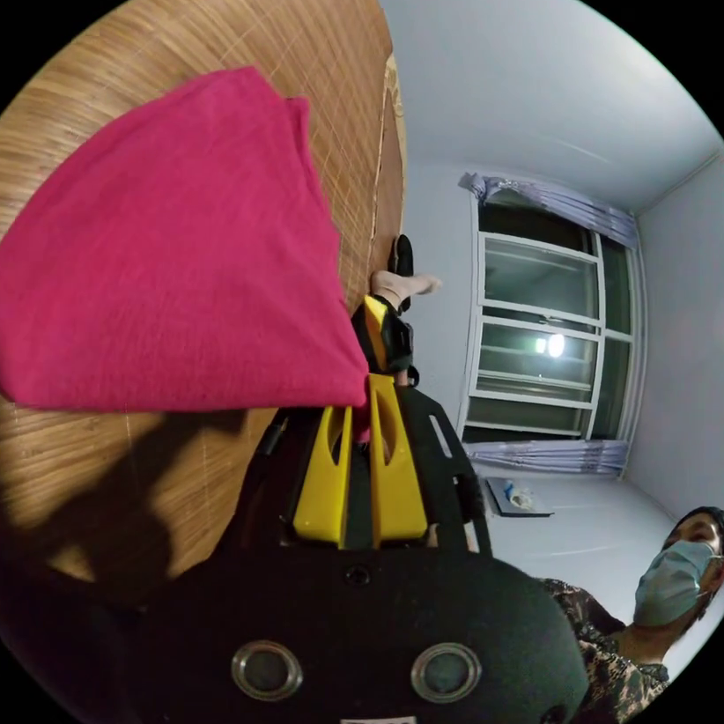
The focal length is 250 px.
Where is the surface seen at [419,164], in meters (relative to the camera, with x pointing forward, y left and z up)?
(2.400, -0.690, 2.362)

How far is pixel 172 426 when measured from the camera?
16.3 cm

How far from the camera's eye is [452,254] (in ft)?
7.977

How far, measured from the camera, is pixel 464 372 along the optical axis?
8.220 feet

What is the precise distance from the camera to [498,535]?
4.841ft

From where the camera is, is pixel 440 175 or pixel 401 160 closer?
pixel 401 160

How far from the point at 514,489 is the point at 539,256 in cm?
259.4

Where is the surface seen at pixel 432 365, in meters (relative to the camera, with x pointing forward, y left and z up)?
(2.529, -0.739, -0.034)

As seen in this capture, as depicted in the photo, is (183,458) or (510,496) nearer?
(183,458)

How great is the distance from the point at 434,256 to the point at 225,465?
8.858 ft

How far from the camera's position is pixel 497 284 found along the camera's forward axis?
8.013 feet

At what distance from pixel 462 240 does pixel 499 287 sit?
0.650m

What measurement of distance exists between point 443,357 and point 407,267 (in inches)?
58.29

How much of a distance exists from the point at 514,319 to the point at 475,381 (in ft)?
2.713

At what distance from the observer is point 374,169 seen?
27.50 inches

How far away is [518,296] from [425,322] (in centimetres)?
113.2

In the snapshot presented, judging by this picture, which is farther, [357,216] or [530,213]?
[530,213]

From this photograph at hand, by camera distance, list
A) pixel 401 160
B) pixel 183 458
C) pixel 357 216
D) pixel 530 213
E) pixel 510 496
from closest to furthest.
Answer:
pixel 183 458 < pixel 357 216 < pixel 401 160 < pixel 510 496 < pixel 530 213

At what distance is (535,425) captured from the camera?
2.487m

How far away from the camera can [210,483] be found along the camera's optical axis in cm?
20.8

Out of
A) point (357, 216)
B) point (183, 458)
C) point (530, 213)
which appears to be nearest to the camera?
point (183, 458)

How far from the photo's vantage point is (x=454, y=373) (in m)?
2.515

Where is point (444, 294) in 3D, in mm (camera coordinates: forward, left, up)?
(2454, -849, 704)
